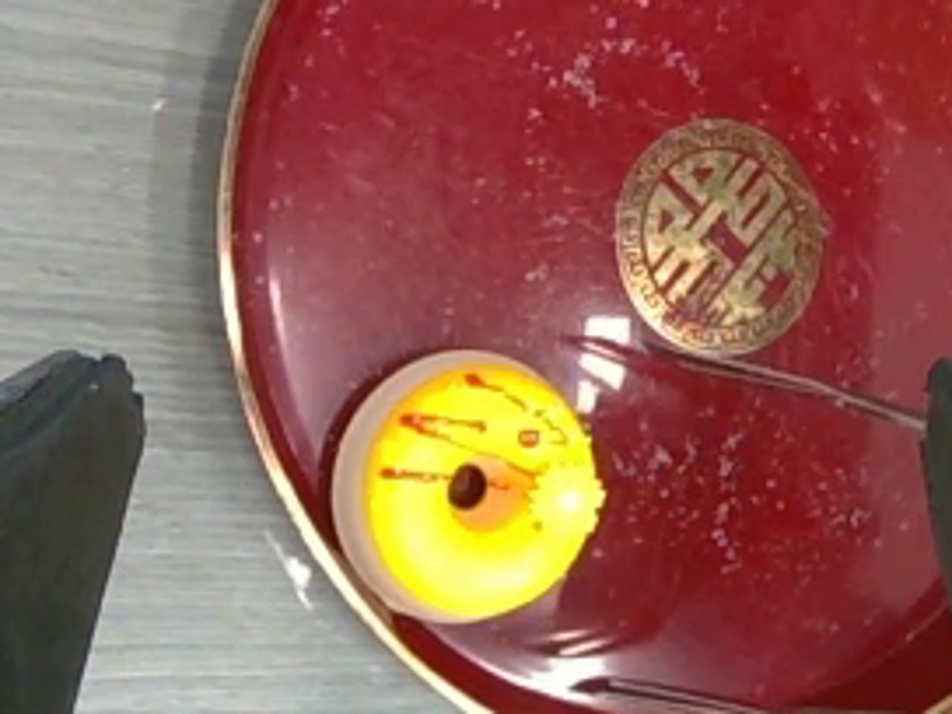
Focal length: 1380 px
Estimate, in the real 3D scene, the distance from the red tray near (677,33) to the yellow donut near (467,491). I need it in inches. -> Best guess: 5.8 in.
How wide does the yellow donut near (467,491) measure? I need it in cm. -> I'd say 6.5 cm.
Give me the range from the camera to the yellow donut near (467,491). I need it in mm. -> It's 355 mm away.
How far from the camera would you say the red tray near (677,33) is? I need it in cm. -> Maybe 40.7 cm.
